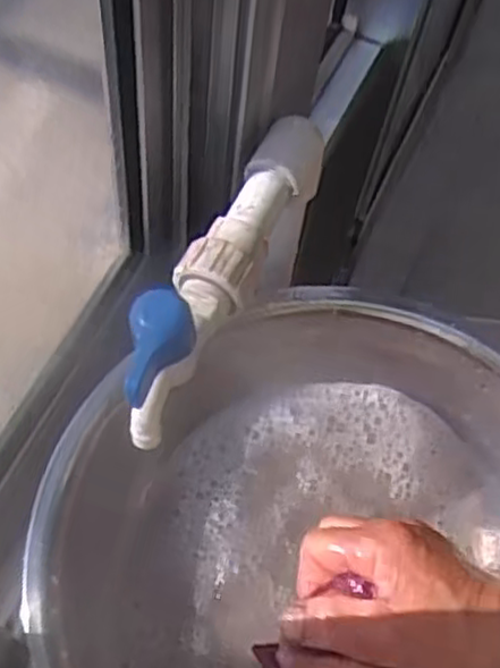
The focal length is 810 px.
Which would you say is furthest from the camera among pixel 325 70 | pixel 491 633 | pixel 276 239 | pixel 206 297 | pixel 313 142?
pixel 325 70

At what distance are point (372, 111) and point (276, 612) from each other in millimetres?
588

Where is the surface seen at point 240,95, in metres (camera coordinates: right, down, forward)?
(-0.005, -0.129, 0.445)

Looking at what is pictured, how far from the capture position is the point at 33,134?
1.567 meters

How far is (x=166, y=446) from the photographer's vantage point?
52.5 centimetres

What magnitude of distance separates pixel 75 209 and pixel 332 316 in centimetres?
100.6

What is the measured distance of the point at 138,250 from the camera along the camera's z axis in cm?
49.6

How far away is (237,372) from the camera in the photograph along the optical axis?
21.05 inches

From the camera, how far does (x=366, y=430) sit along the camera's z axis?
539mm

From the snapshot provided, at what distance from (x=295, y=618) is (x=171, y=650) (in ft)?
0.414

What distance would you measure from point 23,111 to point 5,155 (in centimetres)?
11.0

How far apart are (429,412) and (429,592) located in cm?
20.9

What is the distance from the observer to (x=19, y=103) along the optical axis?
5.272 ft

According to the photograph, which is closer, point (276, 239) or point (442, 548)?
point (442, 548)

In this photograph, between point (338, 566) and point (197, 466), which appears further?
point (197, 466)

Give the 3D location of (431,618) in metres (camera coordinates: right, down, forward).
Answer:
(0.079, 0.124, 0.346)

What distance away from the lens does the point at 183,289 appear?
41.4cm

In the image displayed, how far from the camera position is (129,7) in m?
0.357

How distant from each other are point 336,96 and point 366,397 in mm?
427

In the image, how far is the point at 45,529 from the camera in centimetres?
42.3

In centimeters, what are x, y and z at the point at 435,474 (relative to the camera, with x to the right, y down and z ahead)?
(12.3, 9.3, 53.0)

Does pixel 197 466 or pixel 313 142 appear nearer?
pixel 313 142

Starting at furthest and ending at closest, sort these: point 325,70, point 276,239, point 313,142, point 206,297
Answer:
point 325,70, point 276,239, point 313,142, point 206,297
